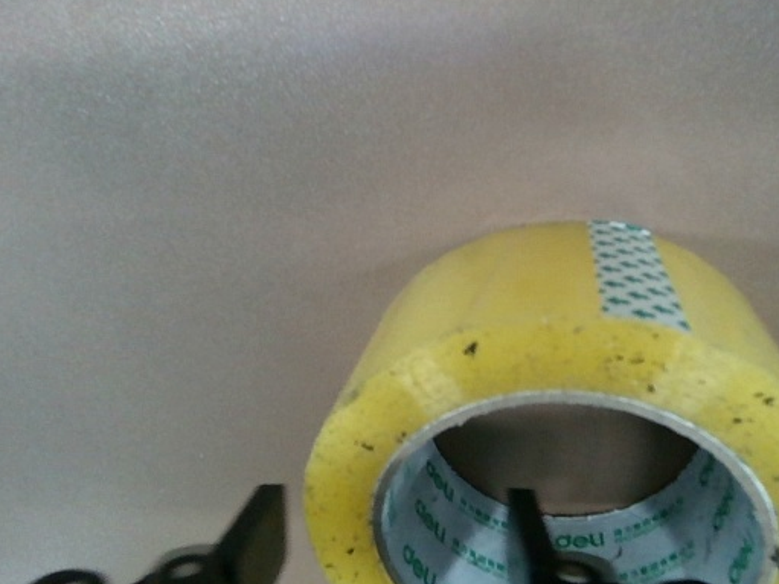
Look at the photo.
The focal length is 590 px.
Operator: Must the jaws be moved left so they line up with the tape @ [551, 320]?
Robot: No.
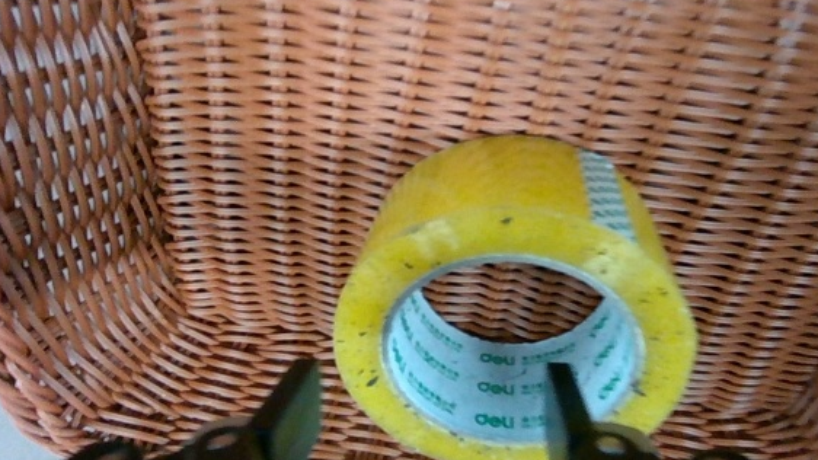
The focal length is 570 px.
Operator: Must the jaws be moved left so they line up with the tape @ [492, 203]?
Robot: No.
